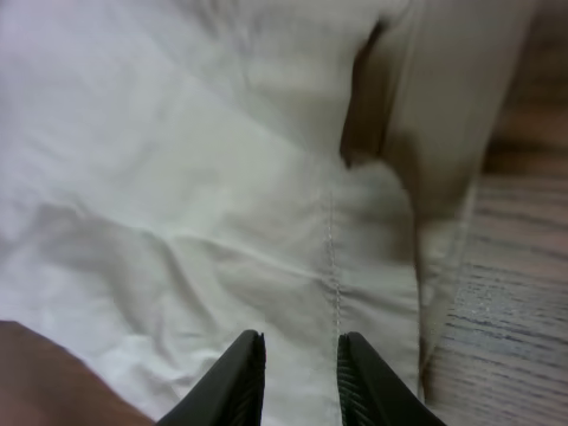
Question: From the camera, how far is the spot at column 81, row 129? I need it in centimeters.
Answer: Around 18.8 centimeters.

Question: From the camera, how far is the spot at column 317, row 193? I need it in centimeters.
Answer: Around 13.9 centimeters.

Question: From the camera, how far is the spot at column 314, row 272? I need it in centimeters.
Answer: Around 15.2 centimeters.

